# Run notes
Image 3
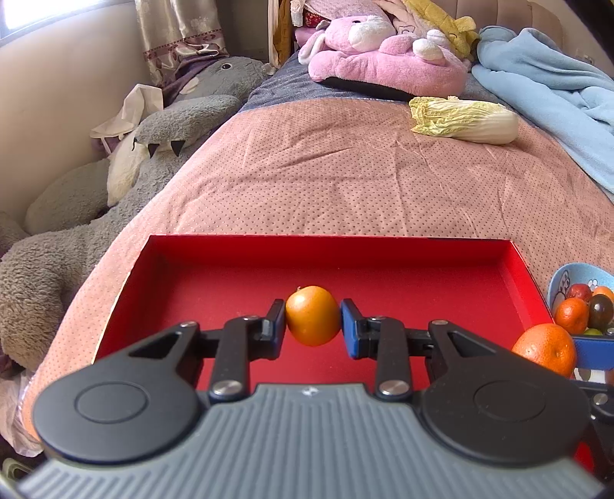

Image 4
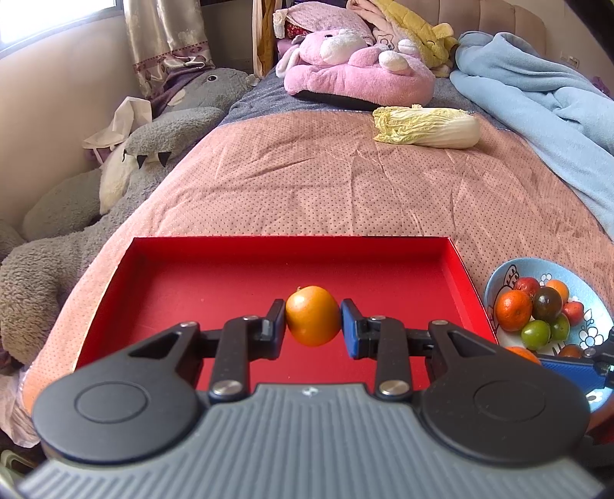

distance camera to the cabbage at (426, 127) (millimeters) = 459
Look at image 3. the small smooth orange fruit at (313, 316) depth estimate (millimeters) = 137
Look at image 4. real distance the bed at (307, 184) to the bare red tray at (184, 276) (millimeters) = 210
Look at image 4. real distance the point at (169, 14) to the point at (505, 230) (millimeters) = 1582
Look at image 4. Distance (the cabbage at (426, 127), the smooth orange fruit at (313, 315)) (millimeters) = 449
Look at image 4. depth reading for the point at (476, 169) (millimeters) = 426
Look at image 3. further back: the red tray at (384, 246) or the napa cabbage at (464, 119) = napa cabbage
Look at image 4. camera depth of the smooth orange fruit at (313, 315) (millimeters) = 138
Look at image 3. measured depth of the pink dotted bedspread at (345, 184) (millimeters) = 337
